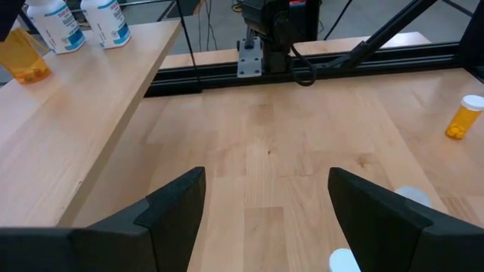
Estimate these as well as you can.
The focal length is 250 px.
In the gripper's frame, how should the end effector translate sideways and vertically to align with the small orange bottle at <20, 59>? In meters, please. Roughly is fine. The gripper should go 0.28 meters left and 0.05 meters up.
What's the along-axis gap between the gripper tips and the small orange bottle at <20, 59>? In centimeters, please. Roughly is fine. Around 21 centimeters forward.
